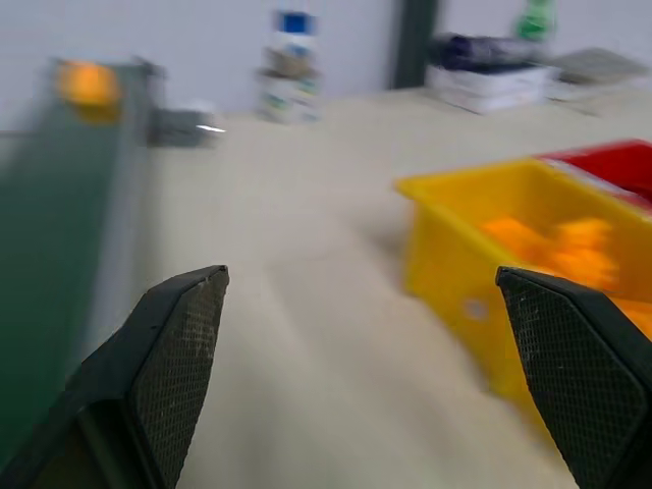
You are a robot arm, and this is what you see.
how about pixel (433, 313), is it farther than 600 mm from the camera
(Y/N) N
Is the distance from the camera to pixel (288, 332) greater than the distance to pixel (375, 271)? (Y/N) N
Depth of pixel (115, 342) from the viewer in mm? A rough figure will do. approximately 64 mm
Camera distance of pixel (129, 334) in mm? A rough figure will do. approximately 66 mm
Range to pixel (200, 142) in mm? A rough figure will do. approximately 495 mm
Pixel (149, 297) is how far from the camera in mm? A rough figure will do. approximately 76 mm
